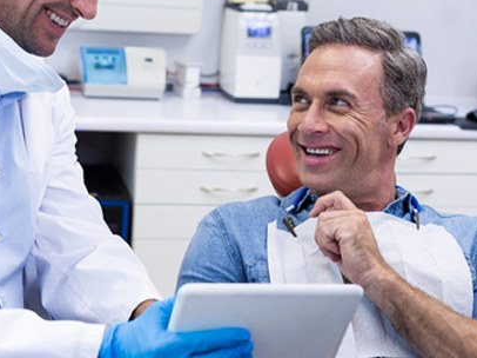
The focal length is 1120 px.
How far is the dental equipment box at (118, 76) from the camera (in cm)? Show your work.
Edges: (80, 72), (166, 73)
Physical span ≈ 29.4 cm
Span in the image = √((166 - 80)² + (73 - 72)²) = 86 px
Distance from the camera = focal length × physical span / span in the image = 1120 × 29.4 / 86 = 382.9 cm
